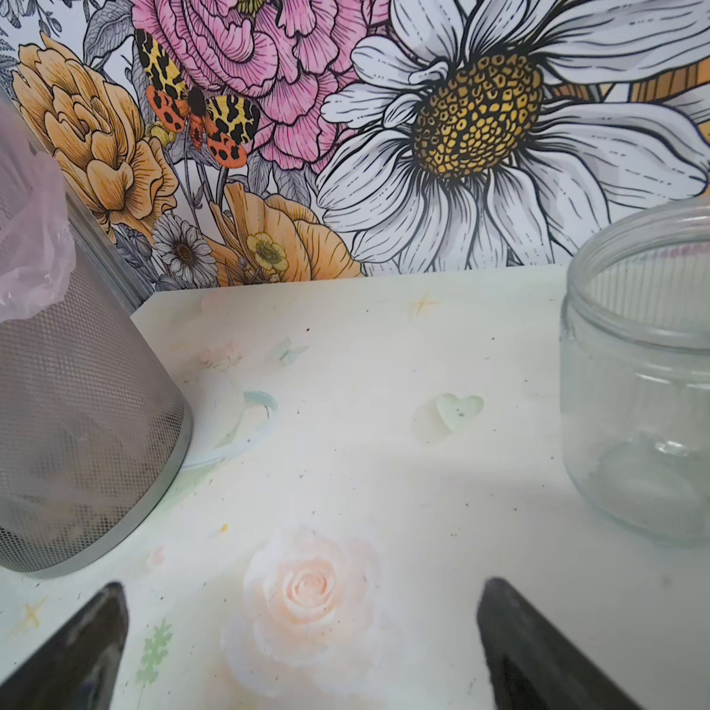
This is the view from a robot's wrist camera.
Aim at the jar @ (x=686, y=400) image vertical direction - up
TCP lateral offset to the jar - 5 in right
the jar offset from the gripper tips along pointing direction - 2 in
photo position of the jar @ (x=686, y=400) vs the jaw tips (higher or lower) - higher
